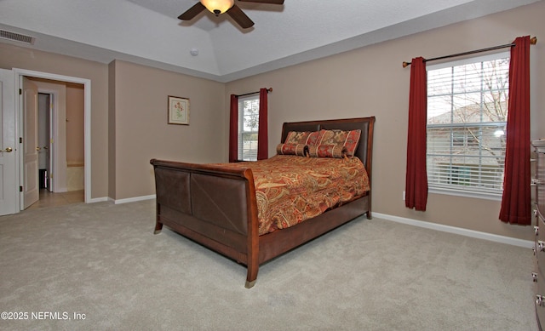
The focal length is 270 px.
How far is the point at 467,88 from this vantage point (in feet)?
10.5

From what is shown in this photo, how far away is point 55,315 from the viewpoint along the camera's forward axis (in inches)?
64.5

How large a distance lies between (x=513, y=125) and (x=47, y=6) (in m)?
5.69

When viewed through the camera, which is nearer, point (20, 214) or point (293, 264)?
point (293, 264)

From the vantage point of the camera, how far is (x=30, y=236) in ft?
9.79

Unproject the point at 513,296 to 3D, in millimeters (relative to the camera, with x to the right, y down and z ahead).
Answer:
(1691, 918, 1880)

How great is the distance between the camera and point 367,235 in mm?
3154

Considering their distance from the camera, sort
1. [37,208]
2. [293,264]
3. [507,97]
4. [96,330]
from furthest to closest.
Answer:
1. [37,208]
2. [507,97]
3. [293,264]
4. [96,330]

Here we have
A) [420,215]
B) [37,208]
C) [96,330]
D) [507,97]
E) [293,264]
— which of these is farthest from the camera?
[37,208]

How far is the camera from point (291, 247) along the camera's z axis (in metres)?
2.39

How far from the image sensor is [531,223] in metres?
2.77

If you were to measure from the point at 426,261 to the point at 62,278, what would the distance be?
304 cm

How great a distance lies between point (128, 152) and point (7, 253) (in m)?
2.63

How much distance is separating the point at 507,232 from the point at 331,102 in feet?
9.20

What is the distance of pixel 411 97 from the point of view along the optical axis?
3457mm

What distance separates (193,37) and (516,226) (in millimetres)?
5438

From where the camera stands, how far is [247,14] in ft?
13.4

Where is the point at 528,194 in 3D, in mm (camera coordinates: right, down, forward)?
(2588, 293, 2715)

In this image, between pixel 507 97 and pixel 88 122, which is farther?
pixel 88 122

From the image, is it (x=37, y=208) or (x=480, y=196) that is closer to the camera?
(x=480, y=196)

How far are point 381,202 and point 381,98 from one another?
4.97 feet

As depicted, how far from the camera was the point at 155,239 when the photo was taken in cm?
295

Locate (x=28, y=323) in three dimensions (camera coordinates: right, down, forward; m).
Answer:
(-1.42, 0.92, 1.56)
